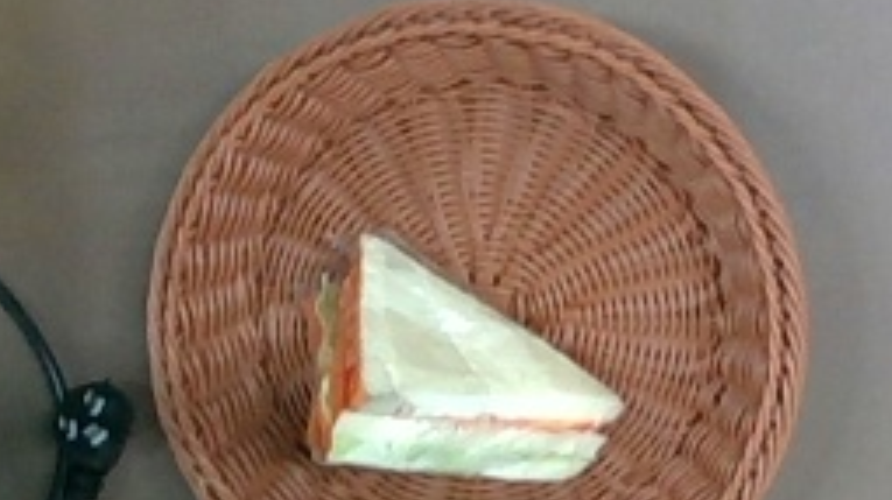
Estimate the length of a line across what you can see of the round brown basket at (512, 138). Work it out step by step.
True span ≈ 29.1 cm
Edge pixels: (152, 325), (806, 325)
Apparent span = 806 - 152 = 654 px
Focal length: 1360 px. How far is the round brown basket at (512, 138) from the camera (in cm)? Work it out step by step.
Depth = focal length × true span / apparent span = 1360 × 29.1 / 654 = 60.5 cm
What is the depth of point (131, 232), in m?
0.660
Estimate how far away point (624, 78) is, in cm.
59.5
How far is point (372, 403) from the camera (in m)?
0.524
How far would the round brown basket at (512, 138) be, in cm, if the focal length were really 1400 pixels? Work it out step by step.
Depth = focal length × true span / apparent span = 1400 × 29.1 / 654 = 62.3 cm
